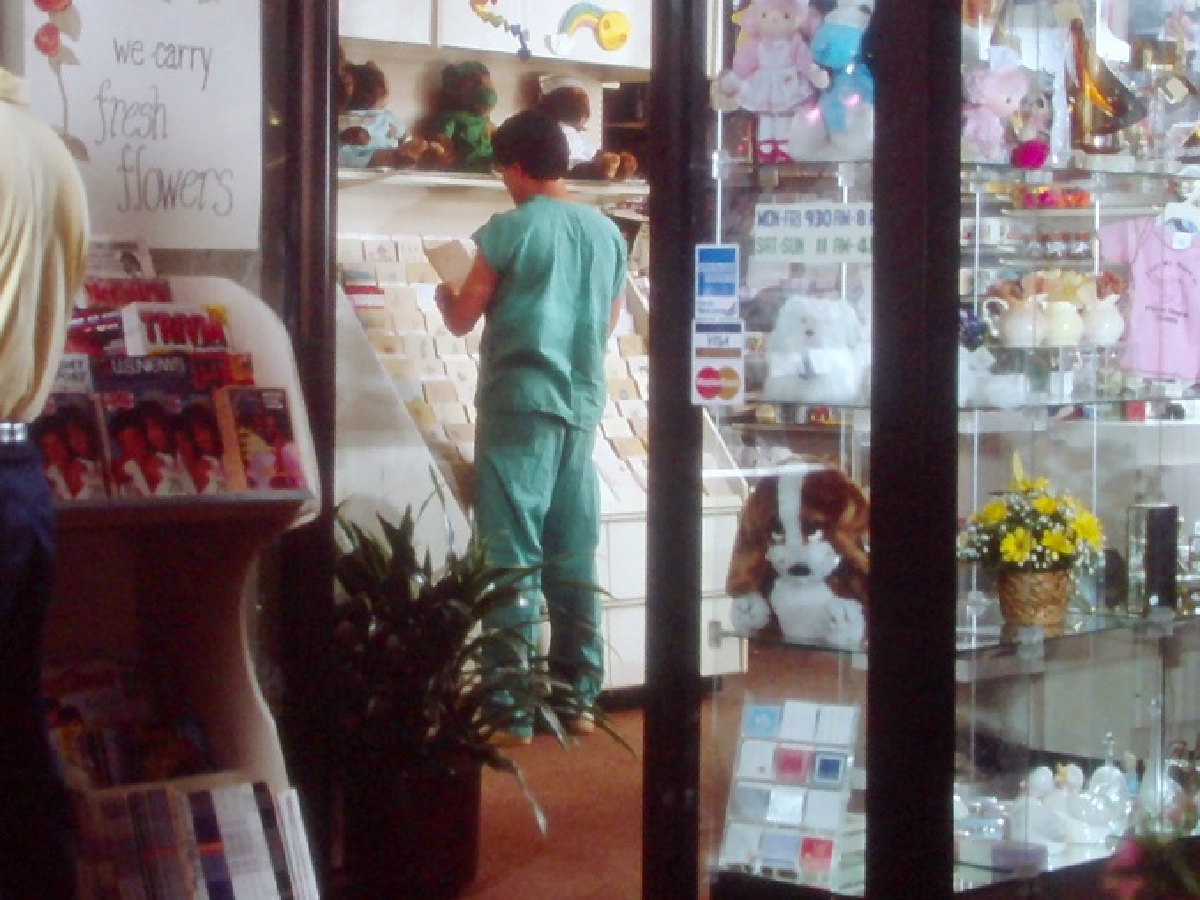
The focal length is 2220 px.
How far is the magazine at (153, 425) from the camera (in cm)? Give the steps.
Edges: (161, 354), (161, 497)
Physical size ≈ 23.5 cm
Size in the image = 497 − 354 = 143 px
Distance from the camera = focal length × physical size ÷ size in the image = 2220 × 23.5 ÷ 143 = 364.8 cm
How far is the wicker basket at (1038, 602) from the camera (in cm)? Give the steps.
Edges: (996, 590), (1072, 590)
Physical size ≈ 12.6 cm
Size in the image = 1072 − 996 = 76 px
Distance from the camera = focal length × physical size ÷ size in the image = 2220 × 12.6 ÷ 76 = 368.1 cm
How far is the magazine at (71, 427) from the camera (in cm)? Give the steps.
Edges: (64, 354), (86, 502)
Physical size ≈ 24.0 cm
Size in the image = √((86 − 64)² + (502 − 354)²) = 150 px
Distance from the camera = focal length × physical size ÷ size in the image = 2220 × 24.0 ÷ 150 = 355.2 cm
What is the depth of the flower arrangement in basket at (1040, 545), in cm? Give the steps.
Edges: (1093, 513), (1006, 635)
Physical size ≈ 24.9 cm
Size in the image = √((1093 − 1006)² + (635 − 513)²) = 150 px
Distance from the camera = focal length × physical size ÷ size in the image = 2220 × 24.9 ÷ 150 = 368.5 cm
